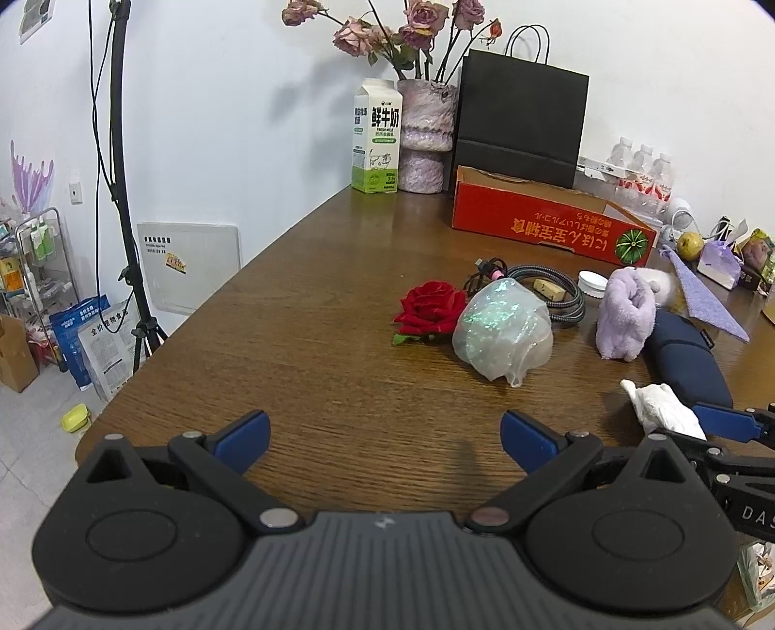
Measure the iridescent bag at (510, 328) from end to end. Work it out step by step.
Physical span ≈ 5.9 cm
Edges: (478, 372), (535, 295)
Span in the image = √((535 − 478)² + (372 − 295)²) = 96 px
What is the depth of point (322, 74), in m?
0.692
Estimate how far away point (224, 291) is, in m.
0.303
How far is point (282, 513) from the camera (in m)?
0.060
